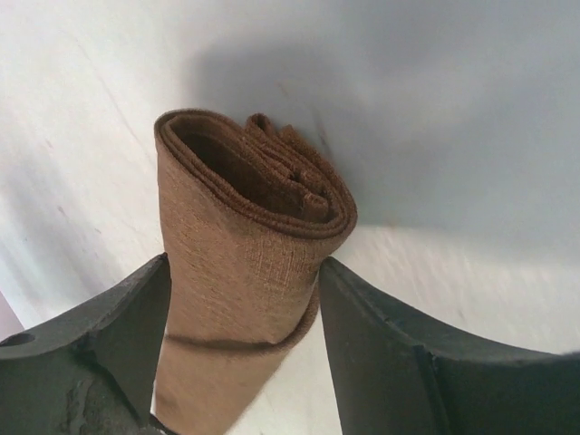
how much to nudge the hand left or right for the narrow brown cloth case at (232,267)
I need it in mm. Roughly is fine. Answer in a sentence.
The lateral offset of the narrow brown cloth case at (232,267) from the gripper fingertips is 4 mm to the left.
